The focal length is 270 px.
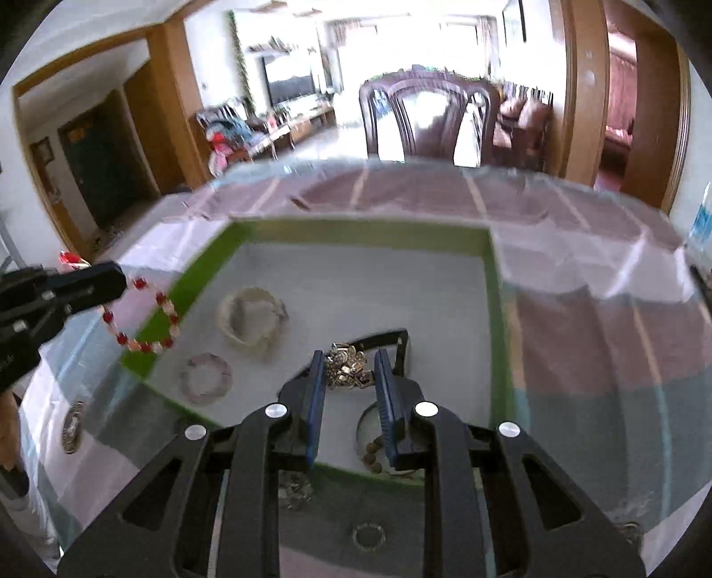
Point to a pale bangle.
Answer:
(252, 323)

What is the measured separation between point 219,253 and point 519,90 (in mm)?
3568

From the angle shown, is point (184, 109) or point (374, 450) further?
point (184, 109)

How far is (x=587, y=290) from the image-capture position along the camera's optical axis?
21.9cm

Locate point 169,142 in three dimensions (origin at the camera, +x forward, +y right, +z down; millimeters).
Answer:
(2514, -2307, -1862)

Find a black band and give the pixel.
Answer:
(385, 340)

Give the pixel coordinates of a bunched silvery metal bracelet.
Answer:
[347,368]

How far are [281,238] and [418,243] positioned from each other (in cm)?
14.4

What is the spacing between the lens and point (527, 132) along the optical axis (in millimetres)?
1652

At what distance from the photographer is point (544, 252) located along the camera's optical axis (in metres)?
0.285

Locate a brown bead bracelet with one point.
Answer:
[372, 449]

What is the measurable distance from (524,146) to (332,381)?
252.6cm

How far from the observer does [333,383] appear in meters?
0.125

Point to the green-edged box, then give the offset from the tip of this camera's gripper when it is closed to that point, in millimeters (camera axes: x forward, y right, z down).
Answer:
(499, 311), offset (30, 94, -22)

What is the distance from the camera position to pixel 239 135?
2.422 metres

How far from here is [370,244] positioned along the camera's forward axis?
26.2cm

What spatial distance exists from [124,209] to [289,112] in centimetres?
305.0

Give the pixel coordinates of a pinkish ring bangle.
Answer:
[206, 379]

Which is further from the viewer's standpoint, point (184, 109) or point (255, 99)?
point (255, 99)

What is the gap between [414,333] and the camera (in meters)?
0.233

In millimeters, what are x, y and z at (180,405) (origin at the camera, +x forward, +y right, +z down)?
(134, -106, 71)

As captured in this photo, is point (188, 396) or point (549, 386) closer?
point (549, 386)

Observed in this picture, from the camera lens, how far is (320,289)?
286 mm
